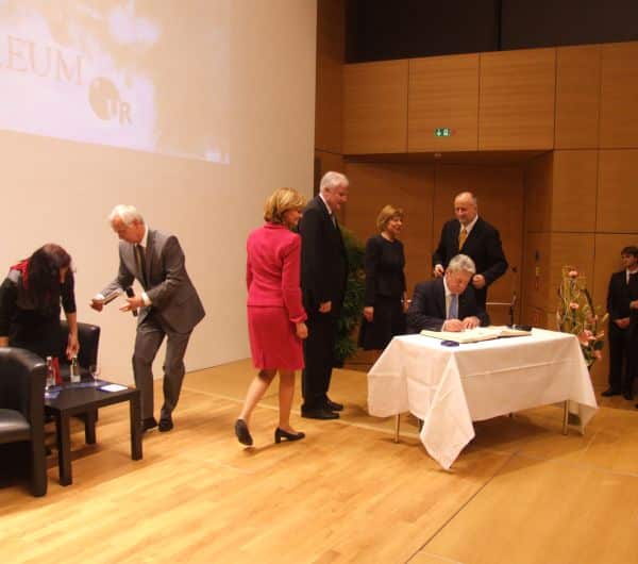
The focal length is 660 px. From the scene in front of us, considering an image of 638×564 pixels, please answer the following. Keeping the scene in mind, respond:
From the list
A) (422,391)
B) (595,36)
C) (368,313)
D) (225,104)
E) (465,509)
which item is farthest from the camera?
(595,36)

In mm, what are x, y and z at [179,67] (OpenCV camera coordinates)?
(-1170, -1792, 5531)

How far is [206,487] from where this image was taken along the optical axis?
318 centimetres

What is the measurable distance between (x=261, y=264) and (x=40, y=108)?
2057 millimetres

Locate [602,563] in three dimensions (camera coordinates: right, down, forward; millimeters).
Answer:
(1088, 1080, 2539)

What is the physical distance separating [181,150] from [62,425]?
305 cm

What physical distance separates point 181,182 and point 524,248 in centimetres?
433

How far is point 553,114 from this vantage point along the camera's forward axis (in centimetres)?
682

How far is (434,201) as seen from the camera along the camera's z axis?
8.12m

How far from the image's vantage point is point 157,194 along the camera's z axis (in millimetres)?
5418

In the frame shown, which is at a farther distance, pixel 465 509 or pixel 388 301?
pixel 388 301

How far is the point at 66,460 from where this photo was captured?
10.4 ft

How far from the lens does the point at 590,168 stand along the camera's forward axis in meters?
6.71

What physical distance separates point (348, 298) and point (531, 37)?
12.2 feet

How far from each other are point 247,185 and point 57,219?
2.18 meters

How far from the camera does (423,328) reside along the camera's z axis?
13.3 ft

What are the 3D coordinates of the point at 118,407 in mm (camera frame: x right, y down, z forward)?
(-1388, 865, 4578)

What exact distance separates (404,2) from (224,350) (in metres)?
4.76

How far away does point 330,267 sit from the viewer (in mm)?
4184

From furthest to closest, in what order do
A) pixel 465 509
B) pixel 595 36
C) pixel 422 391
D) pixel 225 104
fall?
pixel 595 36 → pixel 225 104 → pixel 422 391 → pixel 465 509

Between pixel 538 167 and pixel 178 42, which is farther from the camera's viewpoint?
pixel 538 167

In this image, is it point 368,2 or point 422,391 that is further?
point 368,2

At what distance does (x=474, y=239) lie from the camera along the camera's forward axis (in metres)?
4.71
